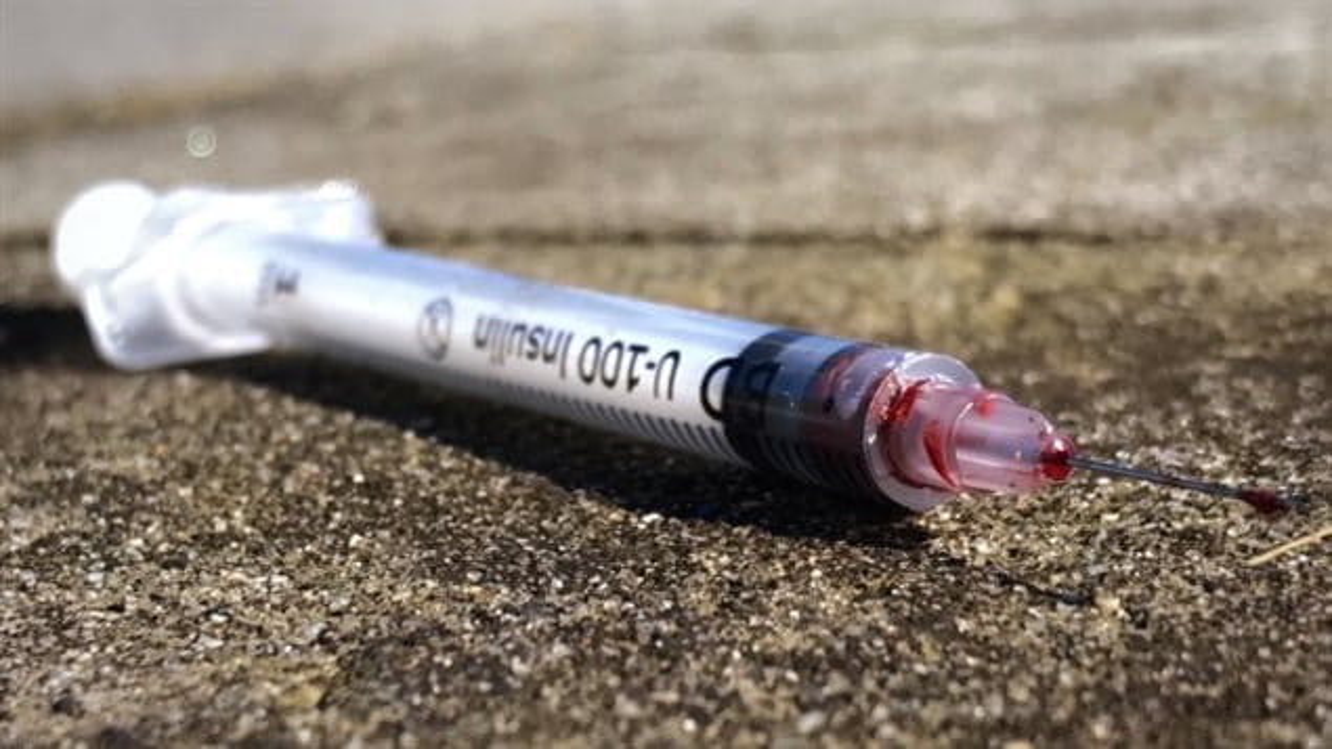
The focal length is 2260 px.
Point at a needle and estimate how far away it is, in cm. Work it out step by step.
Location: (1196, 485)
Endpoints: (1064, 458), (1305, 504)
Size in pixels = sqrt((1305 - 1064)**2 + (504 - 458)**2) = 245 px
Physical size ~ 1.4 cm
Depth = focal length * physical size / size in pixels = 2260 * 1.4 / 245 = 12.9 cm
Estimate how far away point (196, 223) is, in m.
0.188
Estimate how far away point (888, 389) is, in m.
0.138
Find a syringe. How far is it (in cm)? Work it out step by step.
Location: (550, 343)
Endpoints: (55, 242), (1297, 502)
Size in pixels = sqrt((1297 - 55)**2 + (502 - 242)**2) = 1269 px
Physical size ~ 8.9 cm
Depth = focal length * physical size / size in pixels = 2260 * 8.9 / 1269 = 15.9 cm
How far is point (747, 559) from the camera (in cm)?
13.9
